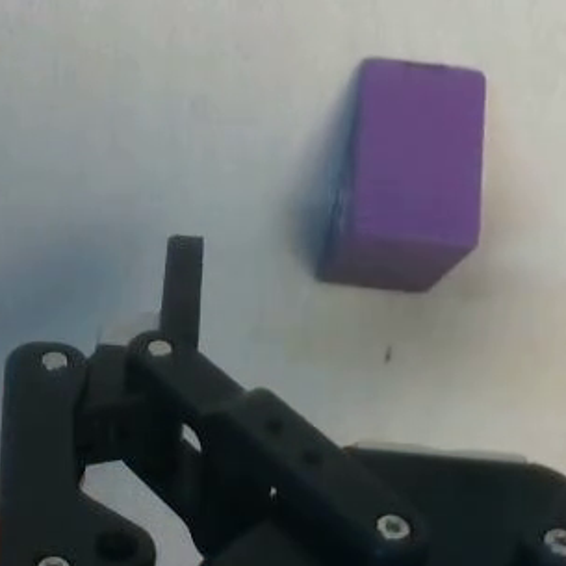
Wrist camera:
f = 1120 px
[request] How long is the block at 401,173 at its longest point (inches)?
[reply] around 2.2 in
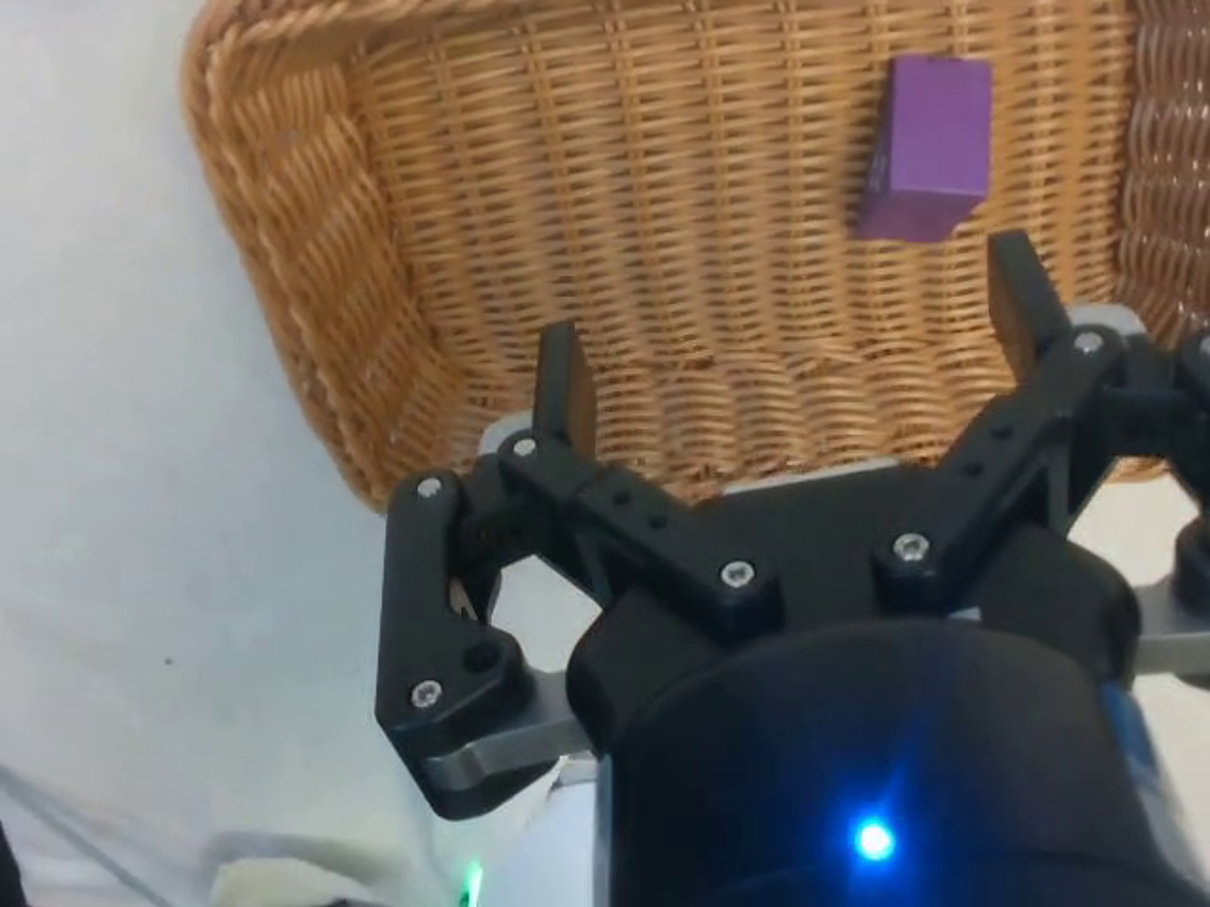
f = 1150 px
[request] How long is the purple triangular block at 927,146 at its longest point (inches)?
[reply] around 2.3 in
